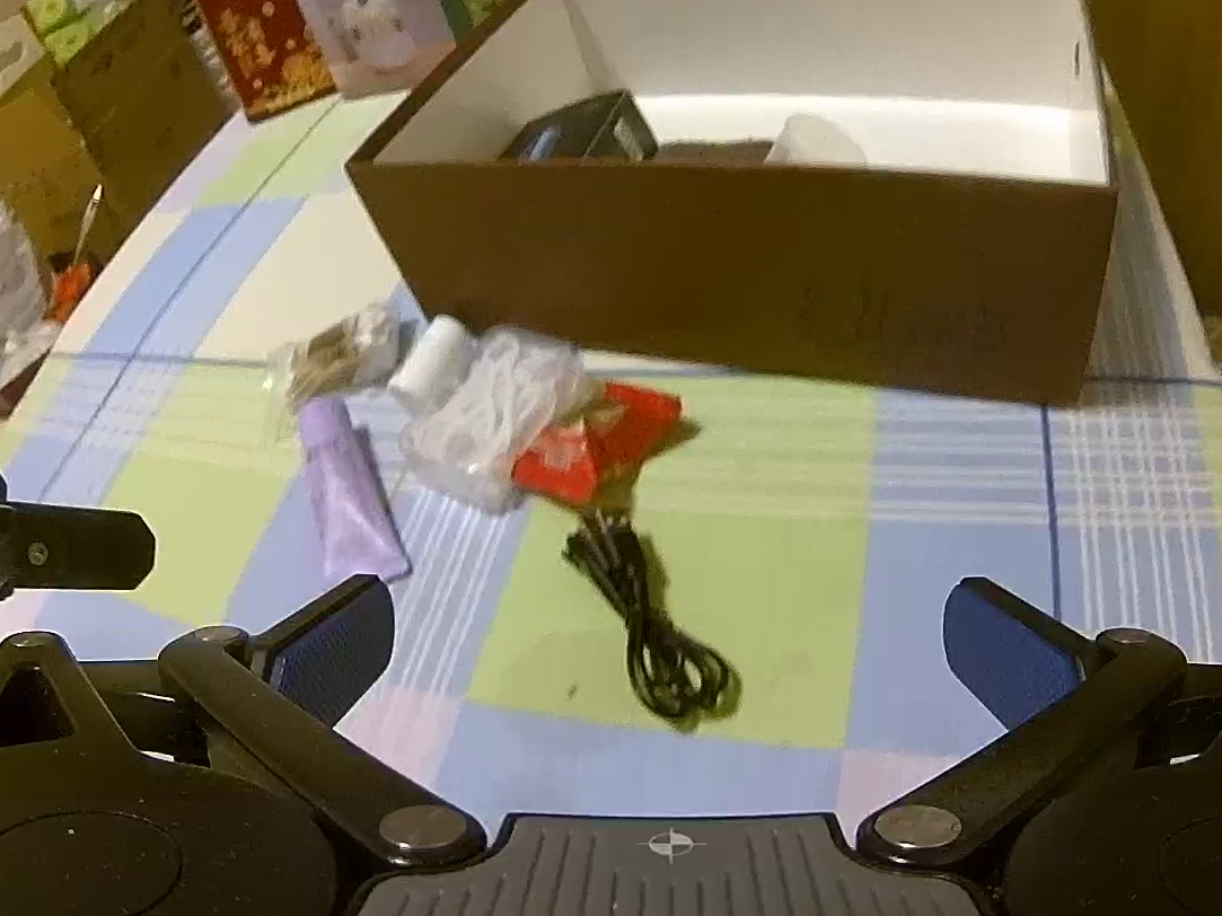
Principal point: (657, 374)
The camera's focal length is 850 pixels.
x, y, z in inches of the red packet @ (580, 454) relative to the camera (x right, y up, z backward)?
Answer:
(-1.5, -1.2, -13.8)
